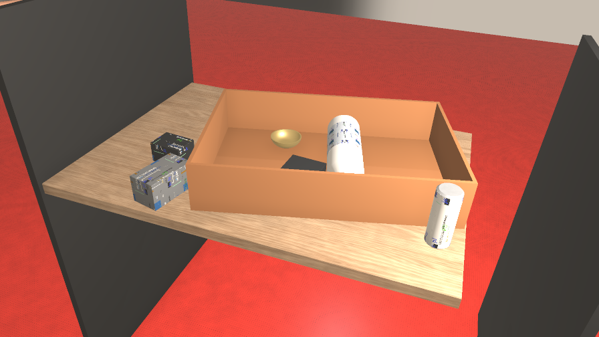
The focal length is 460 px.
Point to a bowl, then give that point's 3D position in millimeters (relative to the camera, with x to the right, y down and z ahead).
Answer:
(285, 138), at (-38, -85, 1284)

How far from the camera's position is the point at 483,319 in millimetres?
1613

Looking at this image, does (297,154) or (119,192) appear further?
(297,154)

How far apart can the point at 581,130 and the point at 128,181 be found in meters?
1.037

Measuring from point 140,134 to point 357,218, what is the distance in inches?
26.59

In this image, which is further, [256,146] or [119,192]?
[256,146]

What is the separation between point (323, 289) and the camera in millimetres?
1802

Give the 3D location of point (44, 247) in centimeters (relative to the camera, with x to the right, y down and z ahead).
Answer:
(-108.1, 33.6, 193.9)

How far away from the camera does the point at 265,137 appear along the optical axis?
129.6 centimetres

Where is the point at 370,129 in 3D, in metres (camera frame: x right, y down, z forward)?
(0.205, -0.112, 1.314)

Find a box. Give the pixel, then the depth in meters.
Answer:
(172, 146), 1.134 meters

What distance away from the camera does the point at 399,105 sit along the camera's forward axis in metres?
1.269

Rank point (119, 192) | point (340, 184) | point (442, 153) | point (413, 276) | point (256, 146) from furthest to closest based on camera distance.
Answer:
1. point (256, 146)
2. point (442, 153)
3. point (119, 192)
4. point (340, 184)
5. point (413, 276)

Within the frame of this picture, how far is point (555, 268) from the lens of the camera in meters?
0.973

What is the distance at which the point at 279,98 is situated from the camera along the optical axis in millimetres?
1280

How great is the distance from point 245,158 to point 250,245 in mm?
319

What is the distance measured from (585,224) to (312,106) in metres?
0.715

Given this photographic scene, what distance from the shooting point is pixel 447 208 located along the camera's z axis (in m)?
0.876

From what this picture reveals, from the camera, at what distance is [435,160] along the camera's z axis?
1.227 meters

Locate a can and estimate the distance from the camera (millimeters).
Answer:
[444,215], 886 millimeters
